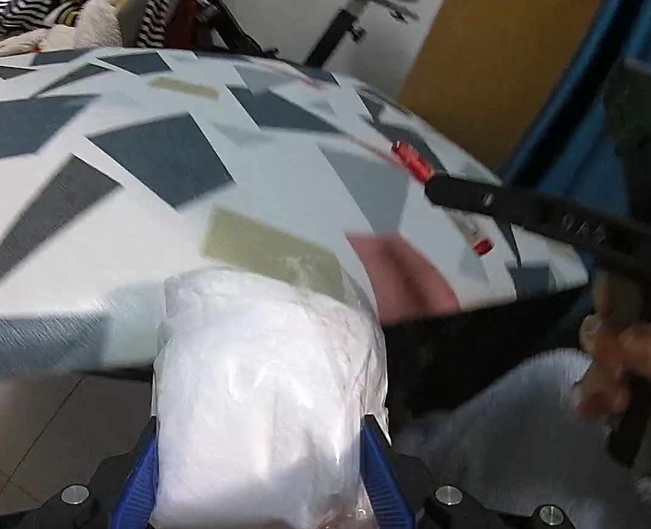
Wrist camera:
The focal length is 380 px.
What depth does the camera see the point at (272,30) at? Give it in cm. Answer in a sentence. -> The point at (272,30) is at a depth of 123.4 centimeters.
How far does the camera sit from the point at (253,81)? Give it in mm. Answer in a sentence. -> Along the camera's viewing axis, the point at (253,81) is 485 millimeters out.
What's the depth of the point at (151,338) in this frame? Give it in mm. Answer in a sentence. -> The depth of the point at (151,338) is 154 millimeters.
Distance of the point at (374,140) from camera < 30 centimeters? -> No.
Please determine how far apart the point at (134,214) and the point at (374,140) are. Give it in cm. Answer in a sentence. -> As the crow flies, the point at (134,214) to the point at (374,140) is 32.6 centimeters.
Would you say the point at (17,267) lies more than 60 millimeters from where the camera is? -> Yes.
